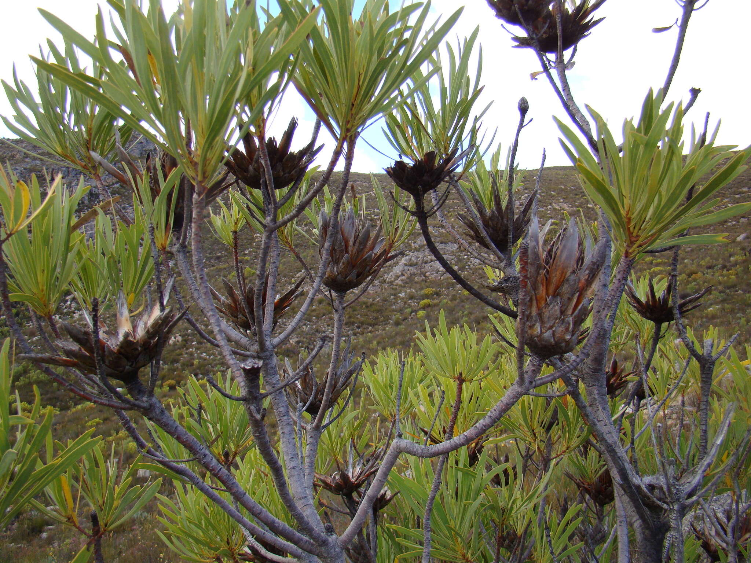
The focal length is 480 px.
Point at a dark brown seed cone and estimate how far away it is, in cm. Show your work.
Pixel: (115, 345)
Opposite edges: (22, 356), (181, 317)
Size in the image = sqrt((181 - 22)^2 + (356 - 317)^2) = 164 px
Real size ≈ 11.5 cm
Distance = focal length * real size / size in the image = 480 * 11.5 / 164 = 33.7 cm
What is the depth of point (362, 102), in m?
0.368
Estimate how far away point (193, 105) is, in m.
0.303
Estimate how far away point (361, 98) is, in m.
0.364
